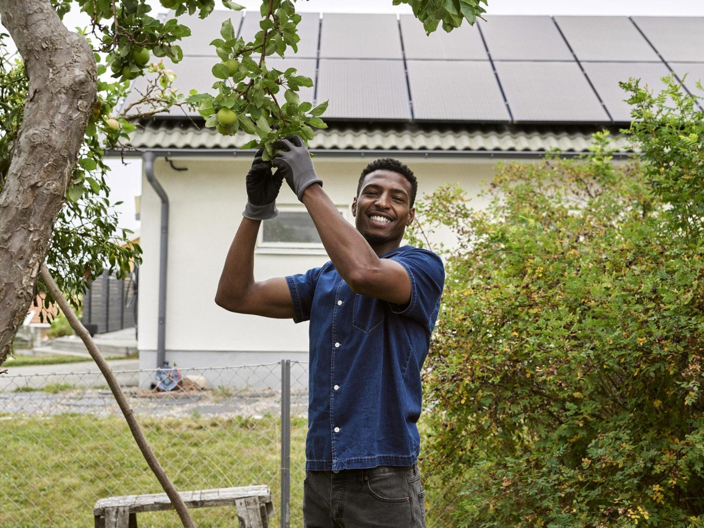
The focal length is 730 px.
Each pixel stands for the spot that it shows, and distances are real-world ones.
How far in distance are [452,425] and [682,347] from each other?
1.19 m

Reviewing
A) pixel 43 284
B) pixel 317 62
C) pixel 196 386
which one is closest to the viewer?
pixel 43 284

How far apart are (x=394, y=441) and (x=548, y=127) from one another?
7.05 metres

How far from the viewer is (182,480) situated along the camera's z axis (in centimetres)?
513

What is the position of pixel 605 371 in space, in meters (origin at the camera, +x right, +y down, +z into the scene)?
(1.09, 0.46, 3.19)

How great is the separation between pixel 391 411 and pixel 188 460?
3.80 metres

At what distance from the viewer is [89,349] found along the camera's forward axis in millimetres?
2299

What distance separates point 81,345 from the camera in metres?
14.9

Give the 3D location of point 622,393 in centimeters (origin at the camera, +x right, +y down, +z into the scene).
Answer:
(123, 59, 336)

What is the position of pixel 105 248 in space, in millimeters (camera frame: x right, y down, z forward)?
(-1073, -66, 3144)

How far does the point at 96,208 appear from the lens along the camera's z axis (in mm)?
3143

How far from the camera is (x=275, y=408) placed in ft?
22.5

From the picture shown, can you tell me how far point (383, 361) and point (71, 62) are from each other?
3.67 feet

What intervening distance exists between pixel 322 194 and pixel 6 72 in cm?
172

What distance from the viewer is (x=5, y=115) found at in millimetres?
2649

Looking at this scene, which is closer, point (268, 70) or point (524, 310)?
point (268, 70)

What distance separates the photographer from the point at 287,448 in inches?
162

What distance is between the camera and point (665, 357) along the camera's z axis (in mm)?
2916

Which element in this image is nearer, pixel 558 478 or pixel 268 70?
pixel 268 70

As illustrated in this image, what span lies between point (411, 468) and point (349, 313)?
18.3 inches

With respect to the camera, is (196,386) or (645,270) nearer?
(645,270)

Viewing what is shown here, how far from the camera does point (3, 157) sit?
244 centimetres

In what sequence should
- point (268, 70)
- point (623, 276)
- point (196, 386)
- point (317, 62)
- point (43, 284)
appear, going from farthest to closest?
point (317, 62)
point (196, 386)
point (623, 276)
point (43, 284)
point (268, 70)
